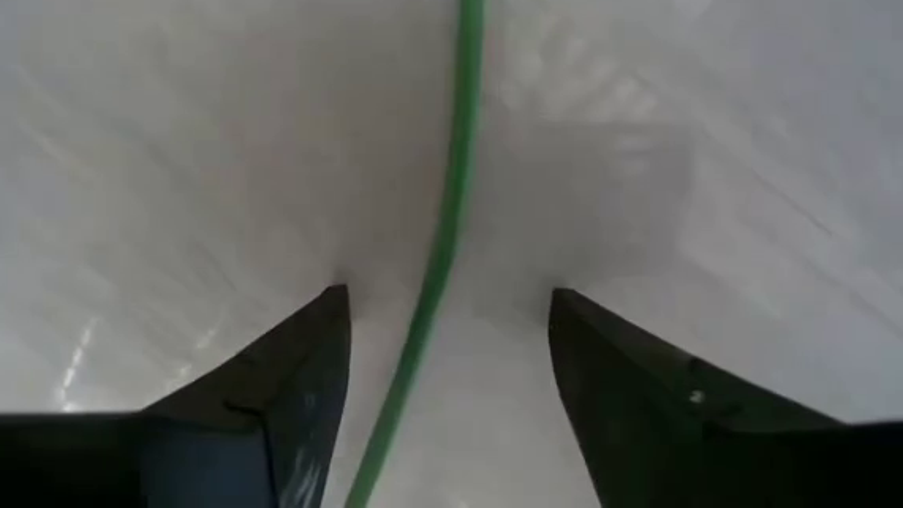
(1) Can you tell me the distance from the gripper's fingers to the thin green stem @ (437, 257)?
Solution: Approximately 1.3 centimeters.
